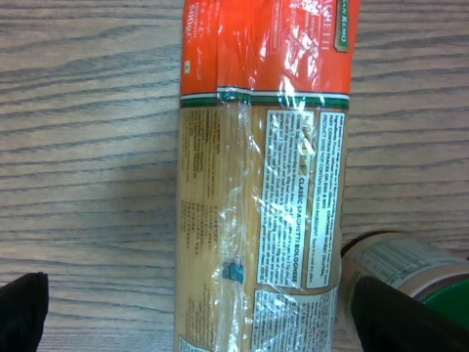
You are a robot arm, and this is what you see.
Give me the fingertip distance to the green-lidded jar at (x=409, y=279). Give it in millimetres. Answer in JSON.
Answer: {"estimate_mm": 96}
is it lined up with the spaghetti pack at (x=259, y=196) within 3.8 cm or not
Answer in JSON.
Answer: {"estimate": true}
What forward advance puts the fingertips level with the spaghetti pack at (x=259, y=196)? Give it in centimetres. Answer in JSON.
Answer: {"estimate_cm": 4.7}
